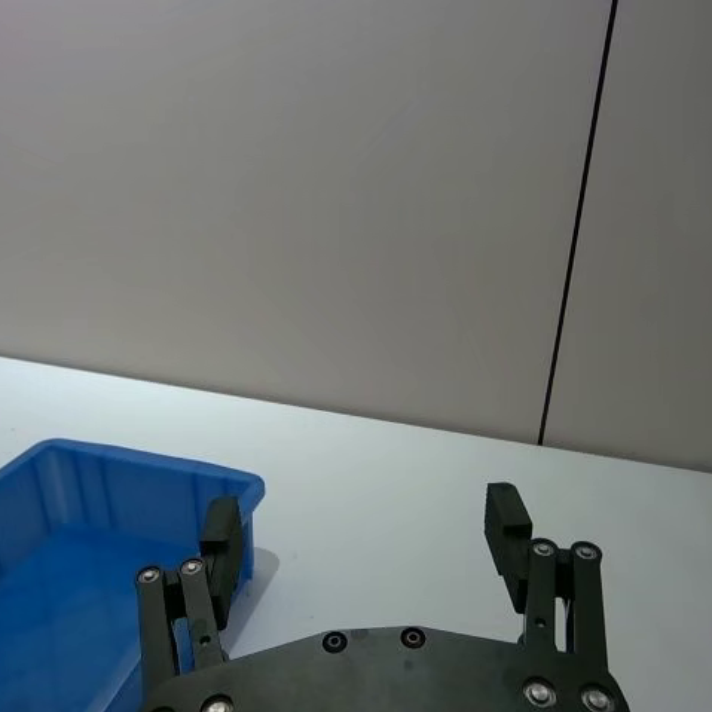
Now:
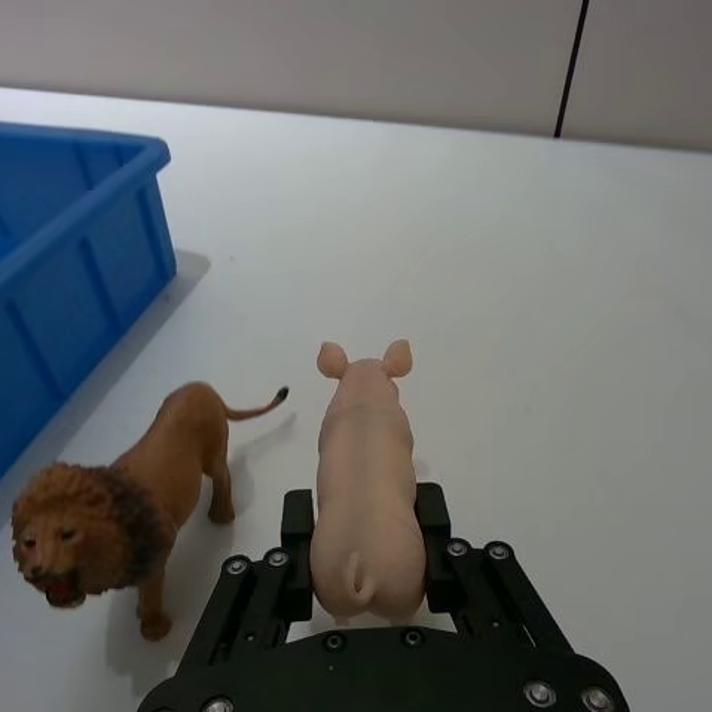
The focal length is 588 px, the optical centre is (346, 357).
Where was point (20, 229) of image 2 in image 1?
[127, 525]
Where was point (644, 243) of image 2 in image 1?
[617, 551]
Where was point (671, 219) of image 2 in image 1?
[636, 528]
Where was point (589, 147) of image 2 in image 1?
[566, 454]
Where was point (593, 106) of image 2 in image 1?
[567, 422]
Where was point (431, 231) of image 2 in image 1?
[451, 534]
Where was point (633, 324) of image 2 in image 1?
[617, 631]
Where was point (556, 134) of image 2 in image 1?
[539, 441]
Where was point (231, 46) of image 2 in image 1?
[284, 360]
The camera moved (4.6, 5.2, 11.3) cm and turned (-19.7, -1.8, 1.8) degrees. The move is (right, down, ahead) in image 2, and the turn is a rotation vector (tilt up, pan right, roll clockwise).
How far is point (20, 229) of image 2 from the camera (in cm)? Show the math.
Same point in image 1: (127, 525)
Lens distortion: small
With the camera's turn undone = (127, 525) rotated by (19.7, 1.8, -1.8) degrees = (158, 324)
Shift in x = 158 - 20 = 138 px
Pixels from centre = 158 - 346 = -188 px
Depth = (focal length · move right - pixels from centre · move ahead) / shift = (588 · 4.6 - (-188) · 11.3) / 138 = (2704.8 - (-2124.4)) / 138 = 4829.2 / 138 = 35.0 cm
